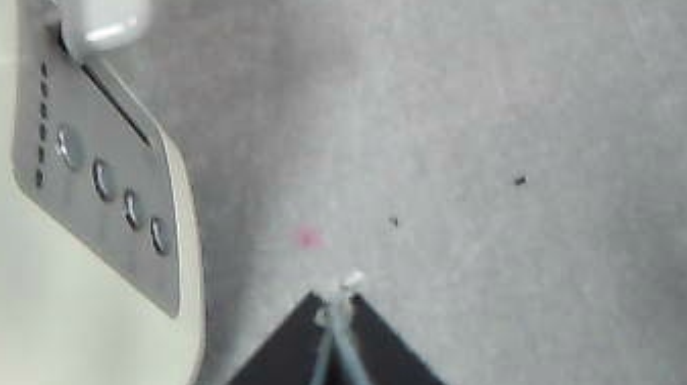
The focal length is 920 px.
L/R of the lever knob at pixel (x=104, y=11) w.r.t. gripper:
left
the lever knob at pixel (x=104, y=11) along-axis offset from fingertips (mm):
158
